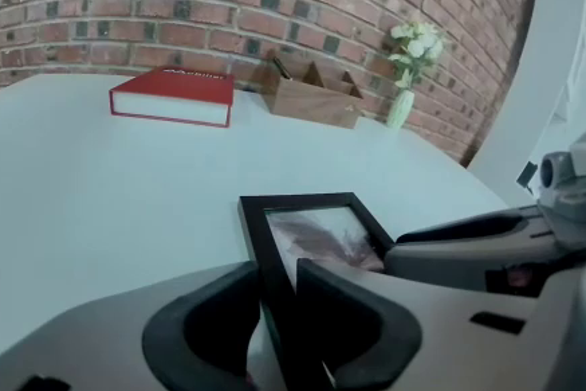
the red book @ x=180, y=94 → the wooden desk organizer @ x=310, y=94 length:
22.7 centimetres
